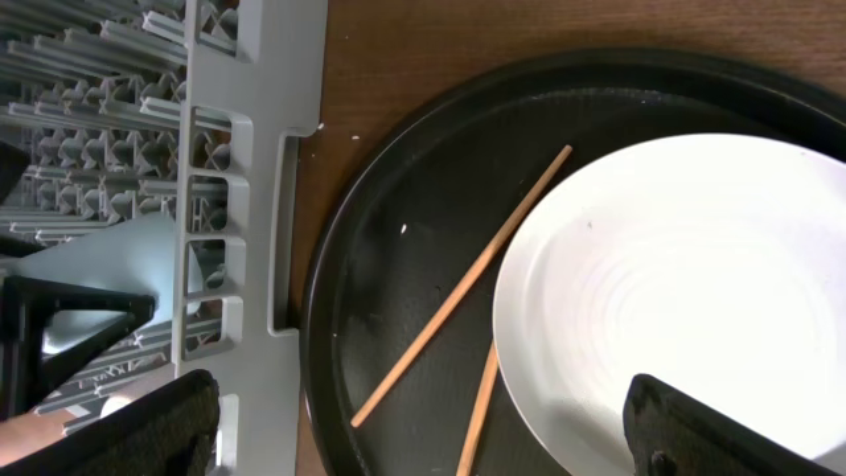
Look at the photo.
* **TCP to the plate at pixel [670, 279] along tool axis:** 12 cm
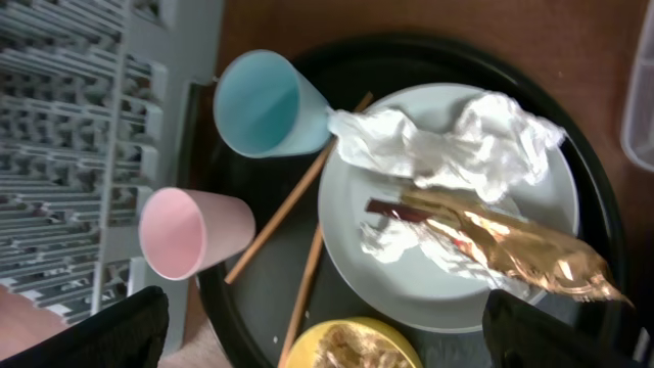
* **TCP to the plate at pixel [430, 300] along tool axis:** 13 cm
